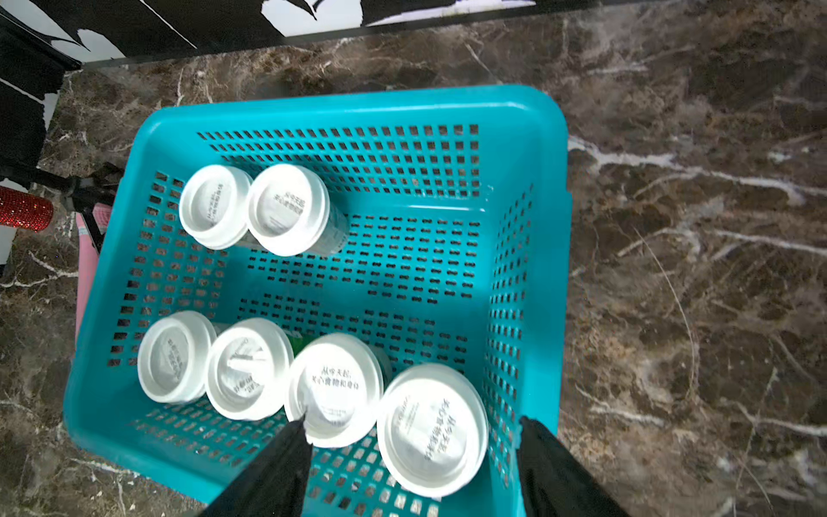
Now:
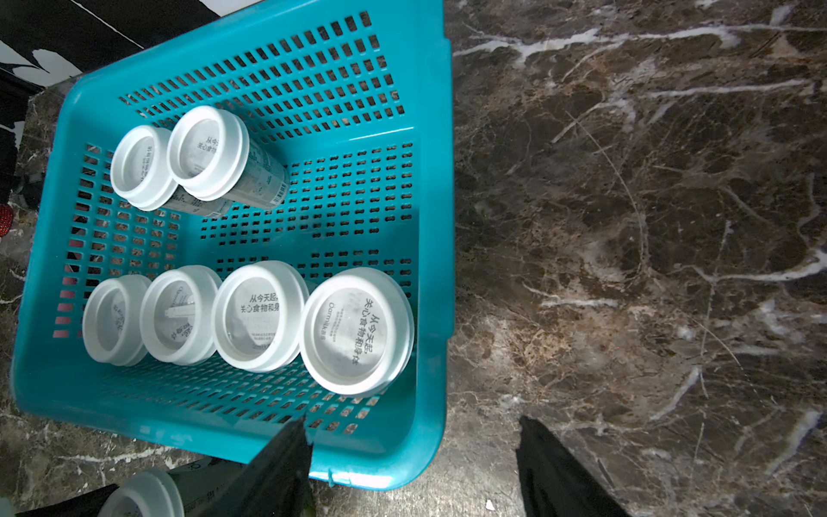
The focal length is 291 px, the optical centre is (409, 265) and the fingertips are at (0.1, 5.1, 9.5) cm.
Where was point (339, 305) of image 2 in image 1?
[415, 398]
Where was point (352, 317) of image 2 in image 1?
[428, 413]
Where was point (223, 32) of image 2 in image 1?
[328, 110]
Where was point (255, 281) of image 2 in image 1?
[332, 356]
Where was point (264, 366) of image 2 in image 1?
[333, 444]
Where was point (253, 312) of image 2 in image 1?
[324, 384]
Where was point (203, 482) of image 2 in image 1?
out of view
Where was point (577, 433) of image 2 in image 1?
out of view
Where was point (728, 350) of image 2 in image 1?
[761, 488]
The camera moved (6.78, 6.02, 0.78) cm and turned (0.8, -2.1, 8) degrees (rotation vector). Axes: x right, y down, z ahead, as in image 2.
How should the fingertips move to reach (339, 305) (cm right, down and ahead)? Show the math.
In image 1: (415, 398)
Lens distortion: small
Without the rotation = (415, 398) rotated by (-0.8, 2.1, -8) degrees = (445, 400)
Parallax in x = 445 − 339 = 106 px
Pixels from centre = 445 − 409 = 36 px
Depth = (focal length × move right − pixels from centre × move ahead) ÷ parallax = (291 × 6.78 − 36 × 0.78) ÷ 106 = (1972.98 − 28.08) ÷ 106 = 1944.9 ÷ 106 = 18.3 cm
Right of the camera = (x − centre x) × depth ÷ focal length = (339 − 409) × 18.3 ÷ 291 = -4.4 cm
Down from the camera = (y − centre y) × depth ÷ focal length = (305 − 265) × 18.3 ÷ 291 = 2.5 cm
From the fingertips = (right, down, depth) − fingertips = (-4.4, 2.5, 18.3) − (0.1, 5.1, 9.5) = (-4.5, -2.6, 8.8) cm
If I closed now, would that point be between the fingertips? no
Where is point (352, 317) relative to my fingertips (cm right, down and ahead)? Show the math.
In image 1: (428, 413)
Lens distortion: small
Without the rotation = (428, 413) rotated by (-0.8, 2.1, -8) degrees = (460, 414)
Parallax in x = 460 − 352 = 108 px
Pixels from centre = 460 − 409 = 51 px
Depth = (focal length × move right − pixels from centre × move ahead) ÷ parallax = (291 × 6.78 − 51 × 0.78) ÷ 108 = (1972.98 − 39.78) ÷ 108 = 1933.2 ÷ 108 = 17.9 cm
Right of the camera ≈ -3.5 cm
Down from the camera ≈ 3.0 cm
From the fingertips = (right, down, depth) − fingertips = (-3.5, 3.0, 17.9) − (0.1, 5.1, 9.5) = (-3.6, -2.1, 8.4) cm
If I closed now, would that point be between the fingertips? no
